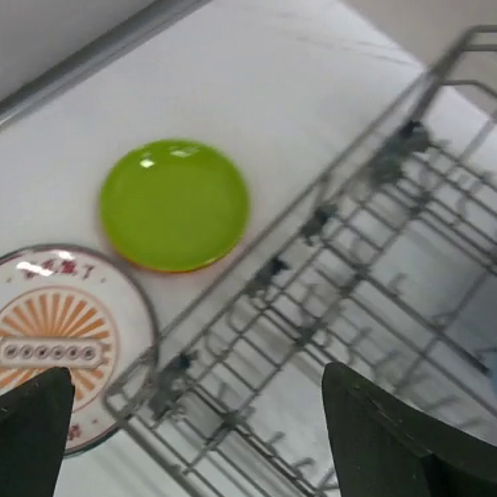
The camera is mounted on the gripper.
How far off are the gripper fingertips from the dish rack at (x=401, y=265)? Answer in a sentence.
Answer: The separation between the fingertips and the dish rack at (x=401, y=265) measures 421 millimetres.
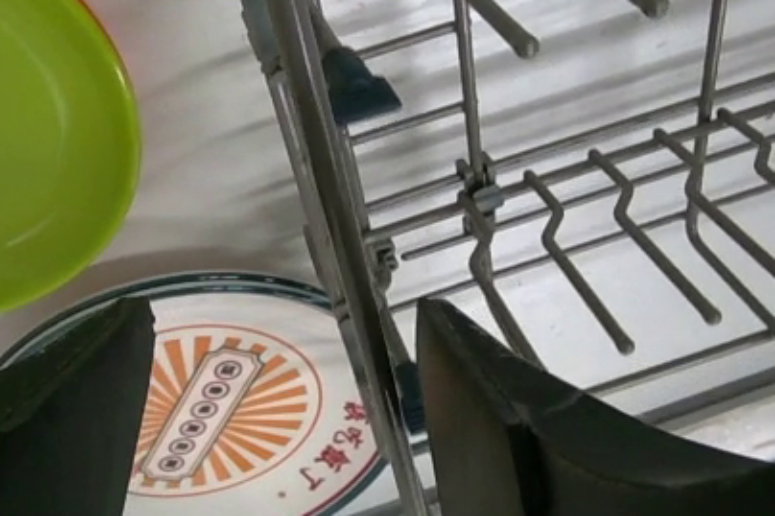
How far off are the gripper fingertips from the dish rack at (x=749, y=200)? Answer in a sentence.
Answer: The separation between the fingertips and the dish rack at (x=749, y=200) measures 308 millimetres.
